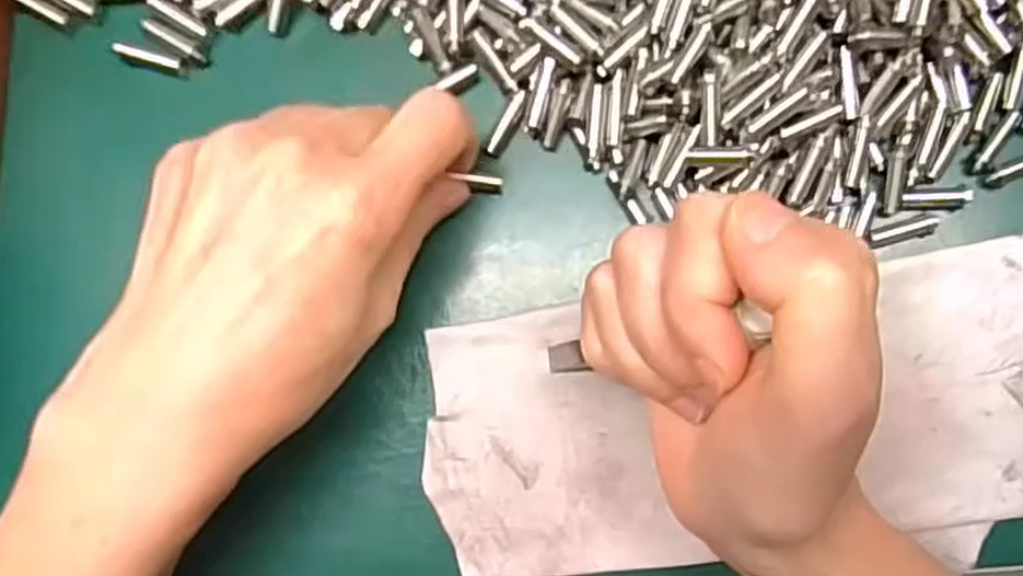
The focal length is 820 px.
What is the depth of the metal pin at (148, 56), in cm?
25.5
